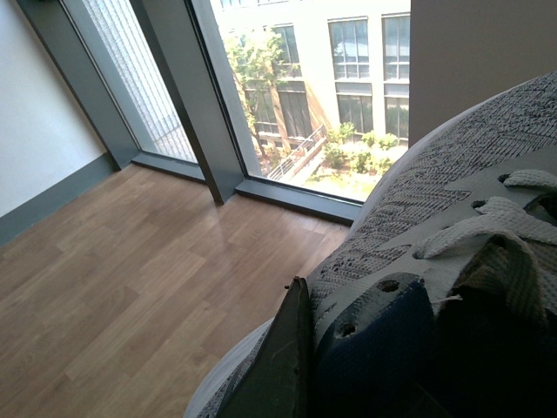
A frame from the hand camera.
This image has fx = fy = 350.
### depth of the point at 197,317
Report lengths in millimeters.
Approximately 1044 millimeters.

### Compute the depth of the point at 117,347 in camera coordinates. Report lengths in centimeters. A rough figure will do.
Its depth is about 102 centimeters.

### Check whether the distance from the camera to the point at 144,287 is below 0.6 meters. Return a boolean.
False

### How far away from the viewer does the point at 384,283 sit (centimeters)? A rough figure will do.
8 centimeters from the camera.

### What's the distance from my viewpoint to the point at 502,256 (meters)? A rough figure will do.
Somewhere near 0.08 meters.

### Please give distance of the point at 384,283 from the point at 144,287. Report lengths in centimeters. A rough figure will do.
Best guess: 125 centimeters.

